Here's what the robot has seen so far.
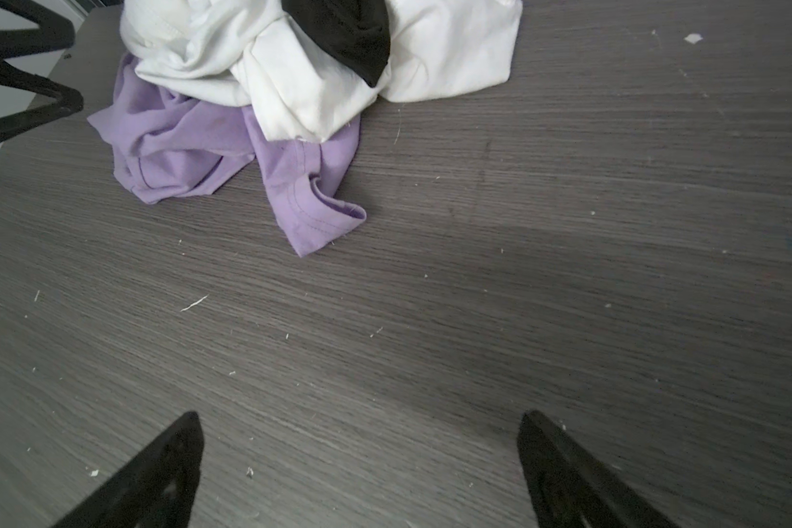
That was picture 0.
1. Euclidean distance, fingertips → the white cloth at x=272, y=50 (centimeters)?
Around 19.0 cm, I'd say.
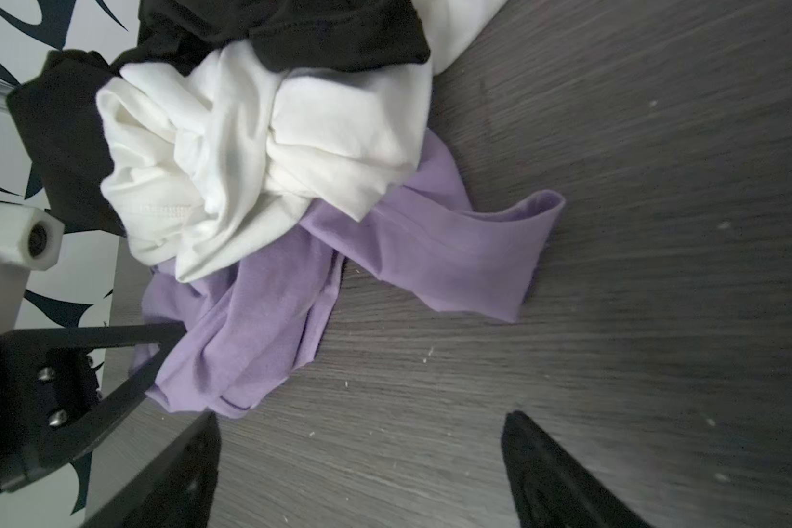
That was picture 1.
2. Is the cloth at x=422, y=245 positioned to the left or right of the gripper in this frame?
Right, that's it.
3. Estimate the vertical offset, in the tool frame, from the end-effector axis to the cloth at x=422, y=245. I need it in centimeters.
1.4 cm up.
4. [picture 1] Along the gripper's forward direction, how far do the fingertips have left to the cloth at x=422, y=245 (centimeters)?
8.1 cm.
